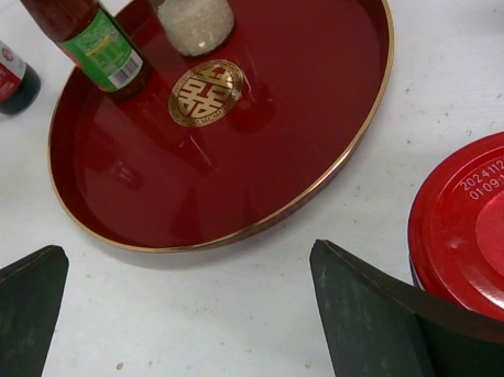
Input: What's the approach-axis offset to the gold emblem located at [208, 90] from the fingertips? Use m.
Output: 0.225 m
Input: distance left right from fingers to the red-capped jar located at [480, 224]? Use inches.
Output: right by 3.1 in
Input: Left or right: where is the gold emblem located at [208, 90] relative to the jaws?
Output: right
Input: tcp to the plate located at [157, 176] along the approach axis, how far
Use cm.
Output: 15.8 cm
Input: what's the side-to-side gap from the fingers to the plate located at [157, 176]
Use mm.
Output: left by 30 mm
